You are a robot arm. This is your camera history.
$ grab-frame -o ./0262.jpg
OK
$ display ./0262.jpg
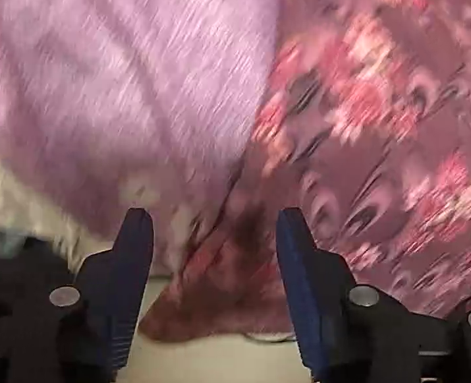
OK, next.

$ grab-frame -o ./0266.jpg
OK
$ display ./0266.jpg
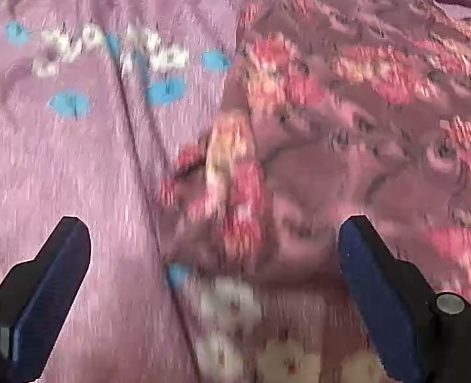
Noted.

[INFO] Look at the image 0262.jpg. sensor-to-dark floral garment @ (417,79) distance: 18.3 cm.
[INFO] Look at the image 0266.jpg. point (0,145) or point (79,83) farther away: Point (79,83).
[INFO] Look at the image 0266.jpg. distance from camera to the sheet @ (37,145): 19.5 cm.
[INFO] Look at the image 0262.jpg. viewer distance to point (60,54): 11.9 cm.
